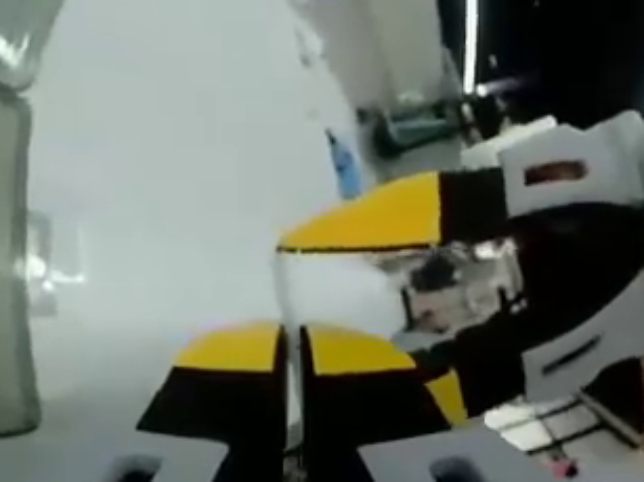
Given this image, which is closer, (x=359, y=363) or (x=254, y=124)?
(x=359, y=363)

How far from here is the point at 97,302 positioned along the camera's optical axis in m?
0.214

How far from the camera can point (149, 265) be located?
0.268m

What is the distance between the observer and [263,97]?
581 millimetres

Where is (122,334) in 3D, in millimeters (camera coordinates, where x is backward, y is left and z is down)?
(-229, 108, 57)

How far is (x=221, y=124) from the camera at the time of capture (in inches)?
16.70

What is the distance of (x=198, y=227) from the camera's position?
34.0 cm

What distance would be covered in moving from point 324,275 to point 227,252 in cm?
30.5

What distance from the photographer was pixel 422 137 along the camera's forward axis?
7.015ft

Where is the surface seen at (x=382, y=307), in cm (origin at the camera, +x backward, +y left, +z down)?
(-119.1, -16.3, 18.1)

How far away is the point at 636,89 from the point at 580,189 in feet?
12.209

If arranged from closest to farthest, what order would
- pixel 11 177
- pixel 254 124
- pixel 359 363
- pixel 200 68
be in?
pixel 359 363 < pixel 11 177 < pixel 200 68 < pixel 254 124

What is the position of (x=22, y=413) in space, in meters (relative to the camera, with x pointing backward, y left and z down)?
(-0.107, 0.087, 0.060)

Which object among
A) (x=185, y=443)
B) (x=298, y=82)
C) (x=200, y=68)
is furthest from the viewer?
(x=298, y=82)

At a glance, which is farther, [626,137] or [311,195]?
[311,195]

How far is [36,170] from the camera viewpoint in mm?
185

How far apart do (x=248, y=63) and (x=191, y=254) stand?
1.093 feet

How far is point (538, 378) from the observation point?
135 millimetres

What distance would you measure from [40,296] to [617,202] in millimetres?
198

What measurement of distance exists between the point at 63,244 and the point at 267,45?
0.569 meters

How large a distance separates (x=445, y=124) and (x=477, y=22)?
3031 millimetres

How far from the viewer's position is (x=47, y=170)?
19.2 cm

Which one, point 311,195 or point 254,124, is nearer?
point 254,124
